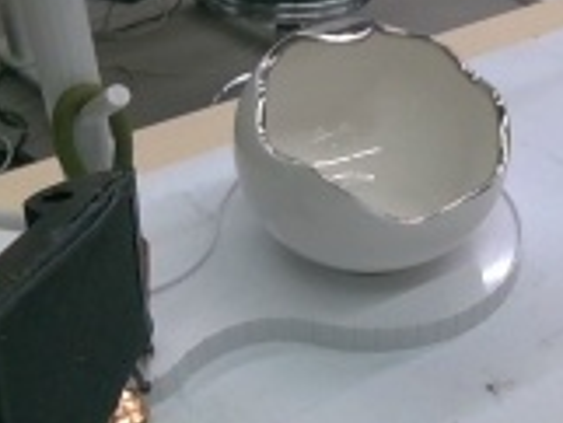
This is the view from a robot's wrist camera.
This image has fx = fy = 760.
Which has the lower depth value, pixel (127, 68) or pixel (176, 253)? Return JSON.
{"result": "pixel (176, 253)"}
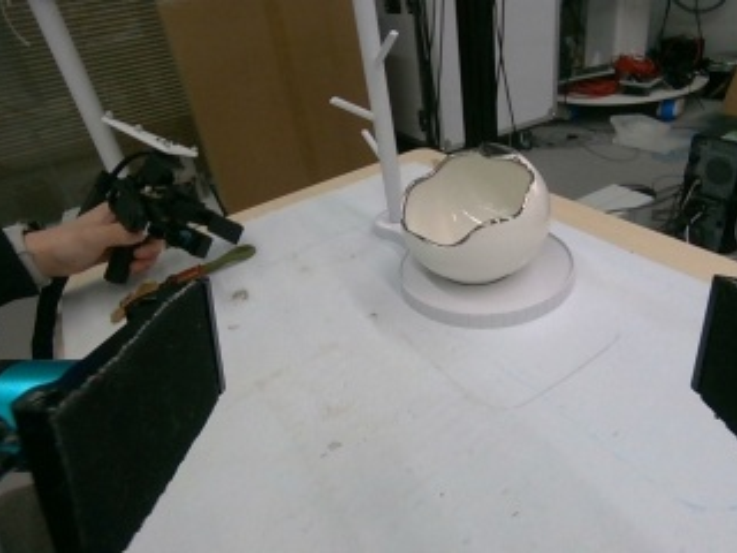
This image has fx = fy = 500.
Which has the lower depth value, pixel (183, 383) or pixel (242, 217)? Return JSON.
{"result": "pixel (183, 383)"}
